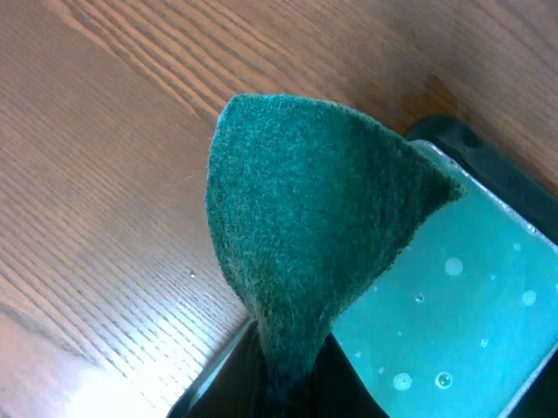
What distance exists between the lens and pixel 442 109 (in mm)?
278

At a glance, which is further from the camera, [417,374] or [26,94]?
[26,94]

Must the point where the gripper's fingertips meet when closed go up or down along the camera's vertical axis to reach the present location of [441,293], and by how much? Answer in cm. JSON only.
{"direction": "down", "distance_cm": 2.5}

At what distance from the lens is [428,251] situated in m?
0.263

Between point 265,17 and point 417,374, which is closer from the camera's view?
point 417,374

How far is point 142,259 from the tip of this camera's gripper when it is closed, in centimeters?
19.8

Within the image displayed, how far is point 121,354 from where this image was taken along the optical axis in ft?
0.857

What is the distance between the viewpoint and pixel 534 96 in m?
0.279

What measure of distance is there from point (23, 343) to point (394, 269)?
0.860 ft

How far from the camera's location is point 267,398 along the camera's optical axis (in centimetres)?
7.3

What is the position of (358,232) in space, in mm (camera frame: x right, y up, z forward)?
(18, -5, 84)

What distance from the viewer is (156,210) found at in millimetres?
271

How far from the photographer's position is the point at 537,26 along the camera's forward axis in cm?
28.5

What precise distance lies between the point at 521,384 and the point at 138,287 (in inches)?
10.74

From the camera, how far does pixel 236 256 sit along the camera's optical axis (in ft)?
0.277

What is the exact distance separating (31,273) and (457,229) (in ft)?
0.989

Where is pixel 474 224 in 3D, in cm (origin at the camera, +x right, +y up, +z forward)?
(13.9, -1.1, 26.4)

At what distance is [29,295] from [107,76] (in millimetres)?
167

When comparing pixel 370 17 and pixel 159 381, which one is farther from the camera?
pixel 370 17

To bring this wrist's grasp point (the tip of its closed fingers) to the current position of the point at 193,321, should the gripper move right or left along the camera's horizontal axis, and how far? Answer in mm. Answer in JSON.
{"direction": "left", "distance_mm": 61}

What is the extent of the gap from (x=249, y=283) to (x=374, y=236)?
0.030m

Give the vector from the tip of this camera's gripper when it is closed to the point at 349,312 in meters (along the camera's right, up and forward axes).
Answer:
(0.048, -0.038, 0.165)

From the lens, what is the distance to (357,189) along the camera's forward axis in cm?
8.7

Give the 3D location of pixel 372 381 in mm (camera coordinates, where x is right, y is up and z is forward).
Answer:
(64, -118, 255)
